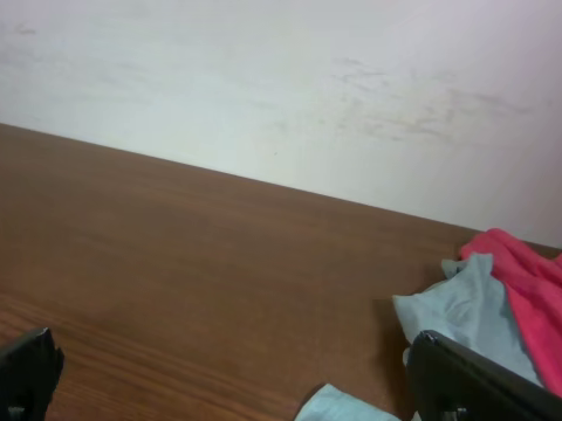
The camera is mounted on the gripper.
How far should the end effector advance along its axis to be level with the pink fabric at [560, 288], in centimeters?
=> 24.6
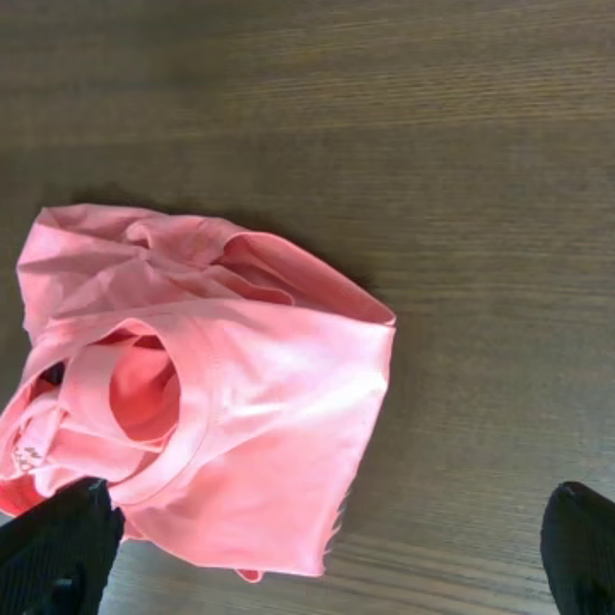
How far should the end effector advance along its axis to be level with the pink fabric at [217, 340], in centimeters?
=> 15.0
